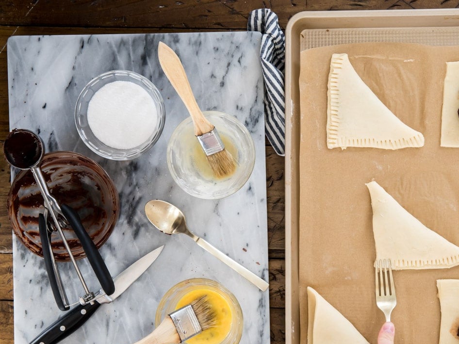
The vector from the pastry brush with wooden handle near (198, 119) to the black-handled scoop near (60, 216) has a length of 18.3 cm.
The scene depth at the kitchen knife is 74.0 cm.
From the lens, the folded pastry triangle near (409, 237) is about 75.0 cm away.
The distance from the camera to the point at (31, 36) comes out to 75.5 cm.
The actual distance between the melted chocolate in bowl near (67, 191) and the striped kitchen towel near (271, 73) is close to 26.9 cm.
